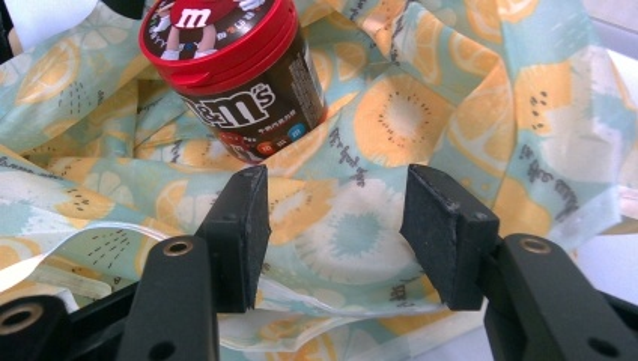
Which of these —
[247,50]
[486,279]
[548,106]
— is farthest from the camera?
[247,50]

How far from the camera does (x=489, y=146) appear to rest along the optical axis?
0.102 metres

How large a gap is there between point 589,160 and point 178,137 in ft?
0.658

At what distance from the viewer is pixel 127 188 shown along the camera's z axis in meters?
0.167

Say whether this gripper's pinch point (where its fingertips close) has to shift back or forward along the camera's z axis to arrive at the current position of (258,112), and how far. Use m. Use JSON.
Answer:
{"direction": "forward", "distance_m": 0.031}

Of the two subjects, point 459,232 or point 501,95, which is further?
point 501,95

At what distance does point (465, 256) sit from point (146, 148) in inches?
7.78

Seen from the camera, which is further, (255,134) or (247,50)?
(255,134)

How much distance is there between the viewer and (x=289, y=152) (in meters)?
0.164

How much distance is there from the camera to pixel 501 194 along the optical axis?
89mm

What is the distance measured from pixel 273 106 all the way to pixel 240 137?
2.4cm

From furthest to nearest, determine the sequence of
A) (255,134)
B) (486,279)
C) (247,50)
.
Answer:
(255,134) → (247,50) → (486,279)

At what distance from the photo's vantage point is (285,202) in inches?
5.45

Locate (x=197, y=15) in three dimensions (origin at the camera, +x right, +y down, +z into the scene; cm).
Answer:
(-4.6, -6.4, 12.5)

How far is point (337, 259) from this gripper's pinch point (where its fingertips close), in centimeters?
2.6

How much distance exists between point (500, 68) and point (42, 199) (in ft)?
0.583

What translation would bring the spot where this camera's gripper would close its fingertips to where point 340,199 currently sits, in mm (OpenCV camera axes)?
(1, -1, 22)

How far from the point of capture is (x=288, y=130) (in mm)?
161

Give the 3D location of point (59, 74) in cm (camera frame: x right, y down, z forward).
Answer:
(-14.2, -5.9, 17.8)

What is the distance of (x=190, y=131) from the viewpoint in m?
0.206

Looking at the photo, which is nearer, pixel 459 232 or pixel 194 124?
pixel 459 232

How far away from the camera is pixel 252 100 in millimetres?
136

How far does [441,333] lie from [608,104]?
3.62 inches

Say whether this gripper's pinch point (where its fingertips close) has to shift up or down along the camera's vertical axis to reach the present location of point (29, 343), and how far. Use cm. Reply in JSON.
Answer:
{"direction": "down", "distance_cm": 1.8}

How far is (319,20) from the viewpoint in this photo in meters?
0.206

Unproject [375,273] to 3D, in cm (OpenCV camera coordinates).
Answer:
(2.1, 3.3, 11.7)

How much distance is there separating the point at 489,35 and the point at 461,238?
3.01 inches
